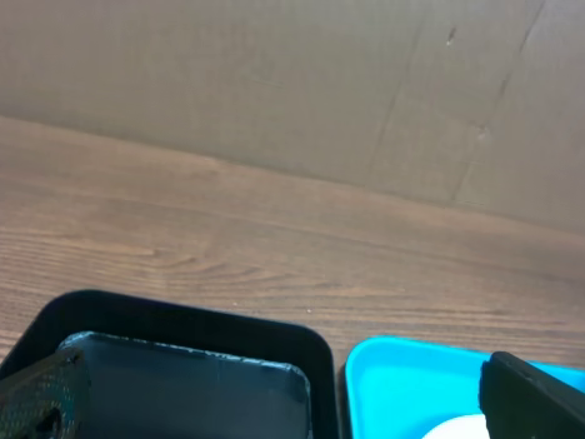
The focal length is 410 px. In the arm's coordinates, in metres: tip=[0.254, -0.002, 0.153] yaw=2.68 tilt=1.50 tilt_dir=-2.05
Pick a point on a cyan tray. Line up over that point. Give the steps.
Cyan tray: pixel (410, 377)
Spot straight below the gripper: below the image
Gap right in the image ~ 0.140 m
Gap up in the image ~ 0.151 m
Image right, in the arm's axes = (cos(yaw), sin(yaw)) = (cos(2.68), sin(2.68)) = (-0.895, 0.445)
Image up, in the arm's axes = (-sin(yaw), cos(yaw)) = (-0.445, -0.895)
Move = gap right * image right + gap up * image up = 0.140 * (-0.895, 0.445) + 0.151 * (-0.445, -0.895) = (-0.192, -0.073) m
Target = tip + move = (0.254, -0.002) + (-0.192, -0.073) = (0.062, -0.075) m
Distance to move = sqrt((-0.192)**2 + (-0.073)**2) = 0.205 m
Lined up before the move (within 0.02 m)? 0.205 >= 0.02, so no
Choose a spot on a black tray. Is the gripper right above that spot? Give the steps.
Black tray: pixel (199, 344)
Spot straight below the gripper: below the image
Gap right in the image ~ -0.026 m
Gap up in the image ~ 0.140 m
Image right, in the arm's axes = (cos(yaw), sin(yaw)) = (cos(2.68), sin(2.68)) = (-0.895, 0.445)
Image up, in the arm's axes = (-sin(yaw), cos(yaw)) = (-0.445, -0.895)
Move = gap right * image right + gap up * image up = -0.026 * (-0.895, 0.445) + 0.140 * (-0.445, -0.895) = (-0.039, -0.137) m
Target = tip + move = (0.254, -0.002) + (-0.039, -0.137) = (0.215, -0.139) m
Distance to move = sqrt((-0.039)**2 + (-0.137)**2) = 0.142 m
Lined up (within 0.02 m)? 0.142 >= 0.02, so no
